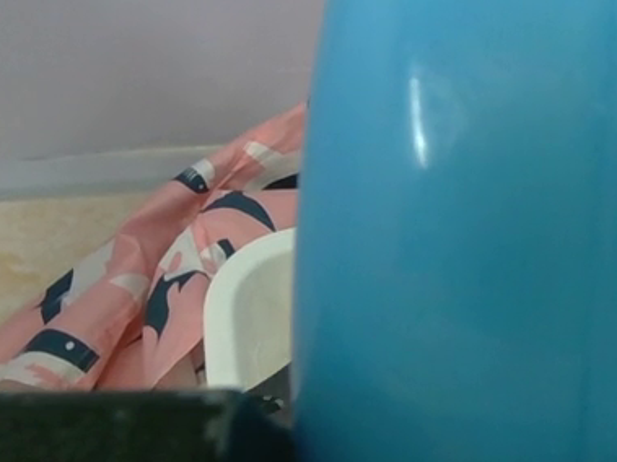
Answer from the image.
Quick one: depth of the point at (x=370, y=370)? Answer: 0.067 meters.
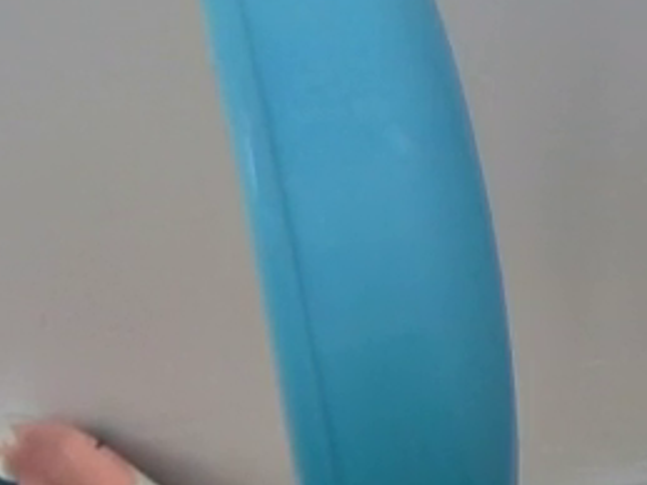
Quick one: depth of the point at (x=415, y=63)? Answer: 0.088 meters.
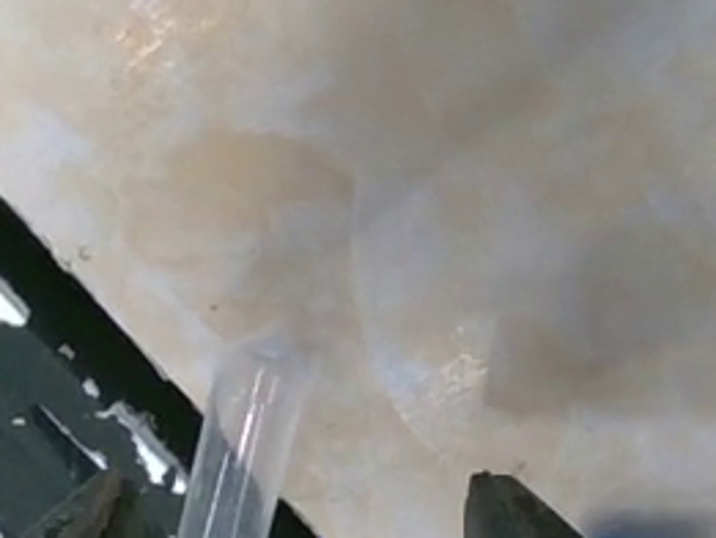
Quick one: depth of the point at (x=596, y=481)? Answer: 0.163 meters.
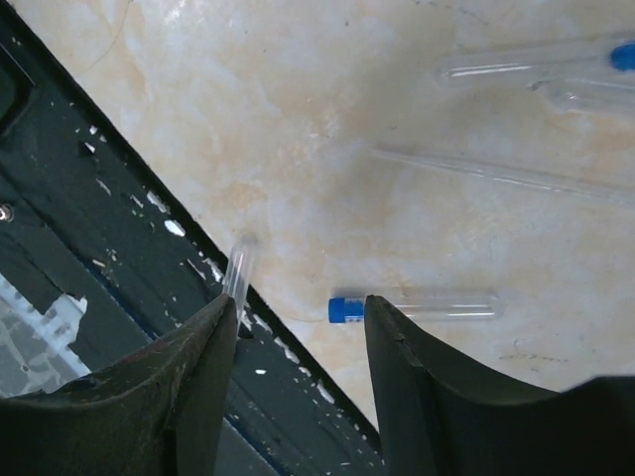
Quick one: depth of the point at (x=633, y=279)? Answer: 0.194 meters.
